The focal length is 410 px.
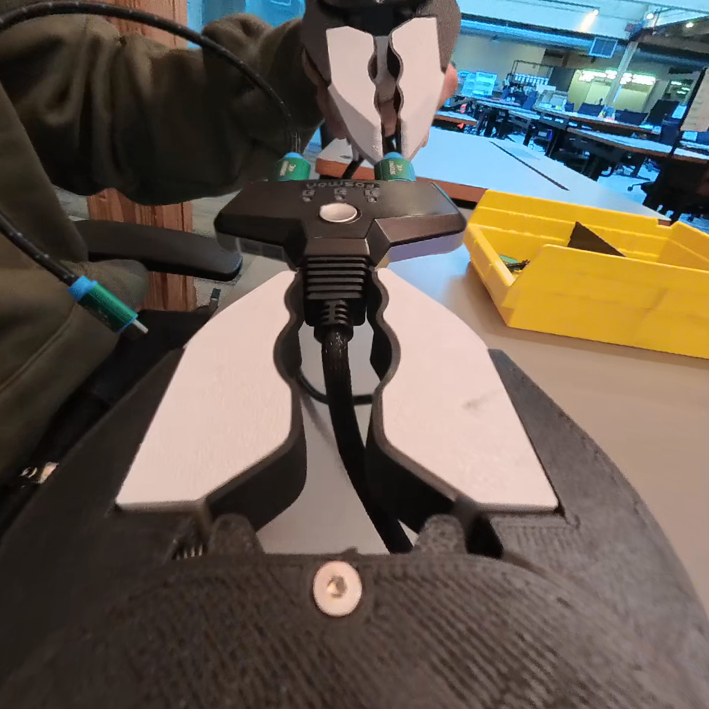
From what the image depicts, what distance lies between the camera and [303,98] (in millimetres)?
301

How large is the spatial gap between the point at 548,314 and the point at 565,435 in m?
0.41

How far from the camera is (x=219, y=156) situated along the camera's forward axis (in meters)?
0.34

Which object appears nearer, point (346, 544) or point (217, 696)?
point (217, 696)

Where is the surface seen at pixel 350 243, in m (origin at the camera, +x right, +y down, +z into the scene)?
(-0.001, -0.040, 0.140)

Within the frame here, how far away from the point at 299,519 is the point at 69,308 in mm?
193

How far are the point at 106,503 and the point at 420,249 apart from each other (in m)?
0.13

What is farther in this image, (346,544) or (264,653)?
(346,544)

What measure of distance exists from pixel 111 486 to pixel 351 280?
0.09 meters

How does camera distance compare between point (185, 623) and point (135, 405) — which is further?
point (135, 405)

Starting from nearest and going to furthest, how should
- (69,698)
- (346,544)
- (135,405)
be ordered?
1. (69,698)
2. (135,405)
3. (346,544)

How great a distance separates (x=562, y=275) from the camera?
40.7 cm

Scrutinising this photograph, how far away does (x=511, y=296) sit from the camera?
1.402 feet

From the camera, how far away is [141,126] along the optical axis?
32.6cm

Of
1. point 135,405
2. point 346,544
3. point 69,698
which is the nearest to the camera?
point 69,698

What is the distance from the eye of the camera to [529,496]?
2.73 inches

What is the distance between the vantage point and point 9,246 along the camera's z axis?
0.23 m

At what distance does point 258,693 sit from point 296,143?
0.33 metres

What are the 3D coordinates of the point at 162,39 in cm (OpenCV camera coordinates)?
(-36.6, -60.6, 69.8)

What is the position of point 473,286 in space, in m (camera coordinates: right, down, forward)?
(0.155, -0.093, 0.532)

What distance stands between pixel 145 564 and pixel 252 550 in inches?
0.57

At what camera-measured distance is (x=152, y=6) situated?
650mm

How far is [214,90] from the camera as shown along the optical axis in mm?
304
